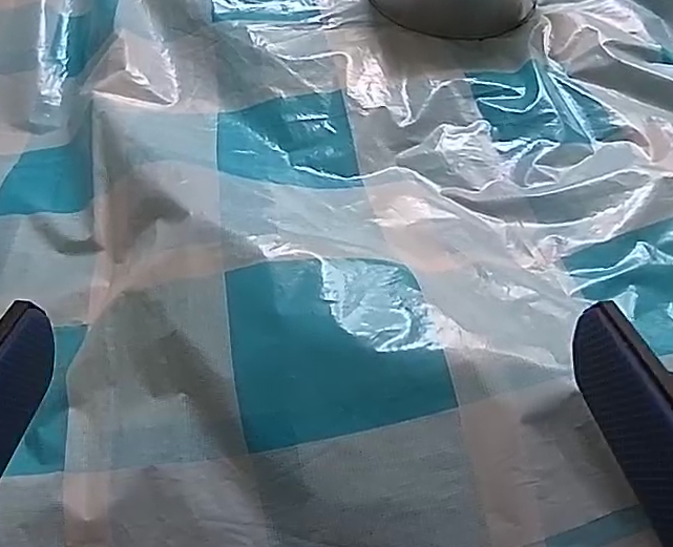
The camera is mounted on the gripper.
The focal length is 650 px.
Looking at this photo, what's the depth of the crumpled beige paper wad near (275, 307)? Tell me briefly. I can't find the crumpled beige paper wad in this picture.
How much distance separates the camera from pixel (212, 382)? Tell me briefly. Around 18.1 cm.
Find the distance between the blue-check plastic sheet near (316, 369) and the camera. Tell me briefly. The camera is 17.5 cm from the blue-check plastic sheet near (316, 369).
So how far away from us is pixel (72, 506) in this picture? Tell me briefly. 17.0 cm, roughly.
